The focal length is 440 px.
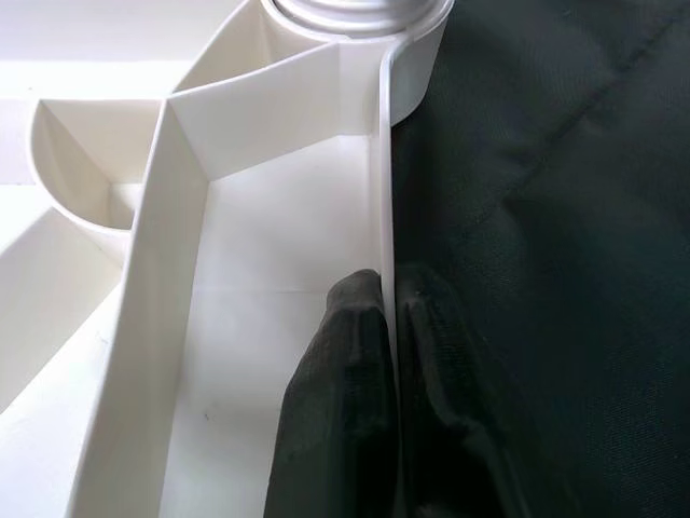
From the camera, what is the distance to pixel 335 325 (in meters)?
0.07

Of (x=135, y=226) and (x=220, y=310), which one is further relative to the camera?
(x=220, y=310)

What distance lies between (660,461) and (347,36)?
5.69 inches

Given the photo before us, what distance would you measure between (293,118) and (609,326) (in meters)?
0.12

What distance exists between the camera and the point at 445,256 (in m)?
0.14

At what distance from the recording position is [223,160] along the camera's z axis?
0.504 ft

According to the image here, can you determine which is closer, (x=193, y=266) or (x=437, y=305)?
(x=437, y=305)

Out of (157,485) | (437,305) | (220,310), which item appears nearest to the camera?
(437,305)

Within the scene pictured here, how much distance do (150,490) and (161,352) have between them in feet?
0.11

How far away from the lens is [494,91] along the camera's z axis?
0.569 feet

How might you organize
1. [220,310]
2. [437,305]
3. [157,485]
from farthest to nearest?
1. [220,310]
2. [157,485]
3. [437,305]

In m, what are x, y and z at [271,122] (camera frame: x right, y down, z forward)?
(-0.026, -0.046, 0.148)

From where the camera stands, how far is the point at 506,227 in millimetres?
144

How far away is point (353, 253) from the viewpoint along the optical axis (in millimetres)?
141

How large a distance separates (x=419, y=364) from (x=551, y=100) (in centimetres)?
14.9

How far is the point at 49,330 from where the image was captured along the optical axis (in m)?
0.13

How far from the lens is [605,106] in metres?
0.17

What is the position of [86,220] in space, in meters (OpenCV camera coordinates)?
(-0.081, -0.012, 0.134)

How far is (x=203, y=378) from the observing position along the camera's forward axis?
124mm

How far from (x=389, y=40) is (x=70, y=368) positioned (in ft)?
0.45

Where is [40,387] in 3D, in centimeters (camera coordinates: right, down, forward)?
(-9.1, 3.8, 12.9)

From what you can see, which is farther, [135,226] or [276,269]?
[276,269]

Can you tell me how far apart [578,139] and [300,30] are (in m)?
0.11
